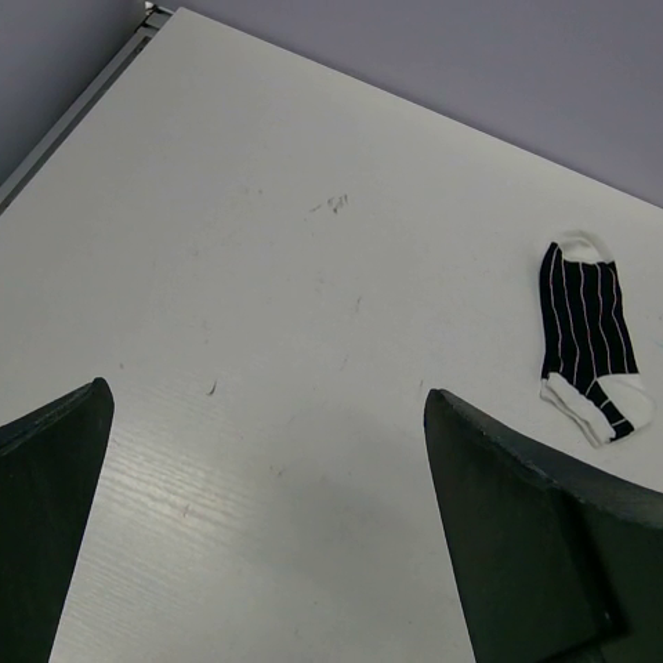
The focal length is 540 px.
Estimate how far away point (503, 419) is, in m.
0.434
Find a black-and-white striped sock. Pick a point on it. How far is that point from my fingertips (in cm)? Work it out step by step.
Where the fingertips would meet: at (267, 399), depth: about 14.9 cm
Black-and-white striped sock: at (584, 339), depth: about 47.4 cm
Ahead = object depth - fingertip depth = 47.4 - 14.9 = 32.5 cm
Right of the fingertips: about 26.7 cm
Down from the fingertips: about -1.4 cm
Total distance = sqrt(ahead^2 + right^2 + down^2) = sqrt(32.5^2 + 26.7^2 + (-1.4)^2) = 42.1 cm
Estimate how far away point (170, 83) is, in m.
0.534
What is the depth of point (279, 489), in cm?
38.1
